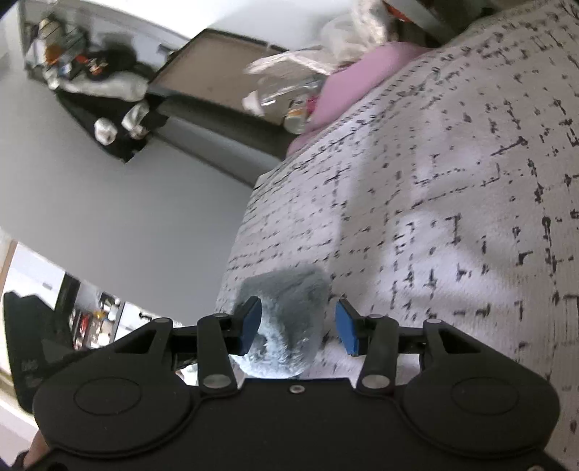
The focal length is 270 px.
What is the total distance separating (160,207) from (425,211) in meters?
1.452

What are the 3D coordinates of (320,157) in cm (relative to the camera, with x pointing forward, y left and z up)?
(37.6, -3.4, 11.8)

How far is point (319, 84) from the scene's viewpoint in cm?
54.7

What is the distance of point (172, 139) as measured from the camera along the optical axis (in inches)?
54.31

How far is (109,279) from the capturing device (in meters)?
1.138

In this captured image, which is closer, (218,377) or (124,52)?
(218,377)

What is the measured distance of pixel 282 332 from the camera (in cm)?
17.5

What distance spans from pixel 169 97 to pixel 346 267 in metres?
0.680

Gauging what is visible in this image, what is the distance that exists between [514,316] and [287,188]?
1.242 feet

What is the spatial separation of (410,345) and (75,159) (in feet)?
5.466

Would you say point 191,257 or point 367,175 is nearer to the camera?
point 367,175

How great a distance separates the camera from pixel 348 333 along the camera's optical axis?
10.2 cm

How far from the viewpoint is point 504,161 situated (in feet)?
0.437

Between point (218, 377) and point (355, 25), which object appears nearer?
point (218, 377)

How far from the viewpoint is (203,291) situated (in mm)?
1412

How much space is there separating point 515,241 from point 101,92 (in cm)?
138.4

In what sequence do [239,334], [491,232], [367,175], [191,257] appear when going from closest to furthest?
[239,334] < [491,232] < [367,175] < [191,257]

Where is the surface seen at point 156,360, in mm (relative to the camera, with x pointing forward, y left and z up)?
(60, 38, -32)

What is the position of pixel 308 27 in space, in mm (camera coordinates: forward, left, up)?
(656, -34, 665)

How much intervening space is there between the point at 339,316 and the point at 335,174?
0.244 meters

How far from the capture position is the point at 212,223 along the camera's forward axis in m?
1.505

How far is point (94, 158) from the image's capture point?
3.719 ft

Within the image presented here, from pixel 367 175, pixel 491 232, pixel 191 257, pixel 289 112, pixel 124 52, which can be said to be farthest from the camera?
pixel 191 257
